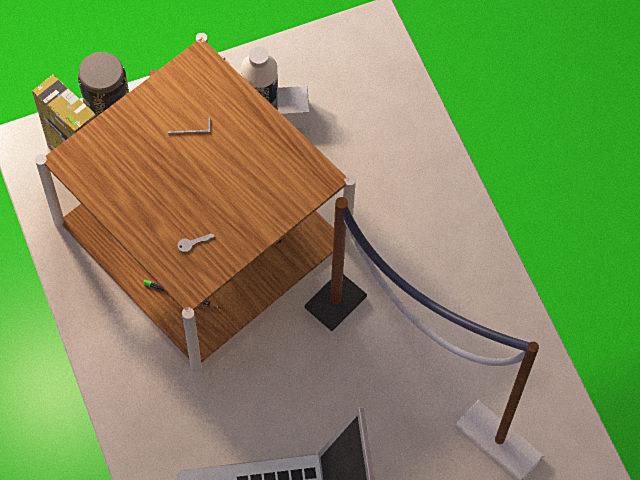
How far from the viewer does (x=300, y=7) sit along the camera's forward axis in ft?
11.85

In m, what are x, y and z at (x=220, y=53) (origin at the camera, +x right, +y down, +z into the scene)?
(-0.158, -0.297, 2.591)

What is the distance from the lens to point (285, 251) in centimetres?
243.5

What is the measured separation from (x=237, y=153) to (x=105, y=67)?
0.956 feet

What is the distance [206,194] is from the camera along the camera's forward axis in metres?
2.25

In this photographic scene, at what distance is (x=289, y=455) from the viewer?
7.573ft

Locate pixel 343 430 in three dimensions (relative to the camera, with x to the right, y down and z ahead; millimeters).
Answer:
(32, 257, 2197)

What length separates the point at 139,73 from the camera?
3.53m

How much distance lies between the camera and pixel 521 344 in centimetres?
199.8

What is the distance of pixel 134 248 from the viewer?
2.22m

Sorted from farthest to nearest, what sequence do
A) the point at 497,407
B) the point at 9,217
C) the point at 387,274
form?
1. the point at 9,217
2. the point at 497,407
3. the point at 387,274

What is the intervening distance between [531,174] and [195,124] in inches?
51.18

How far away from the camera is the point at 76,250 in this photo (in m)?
2.44

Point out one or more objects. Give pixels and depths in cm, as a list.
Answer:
- key (189, 244): 221.9 cm
- jar (102, 81): 242.7 cm

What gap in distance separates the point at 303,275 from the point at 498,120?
1193 mm

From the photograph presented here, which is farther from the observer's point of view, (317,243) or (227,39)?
(227,39)

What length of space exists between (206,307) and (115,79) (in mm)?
367

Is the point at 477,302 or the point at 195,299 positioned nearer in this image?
the point at 195,299
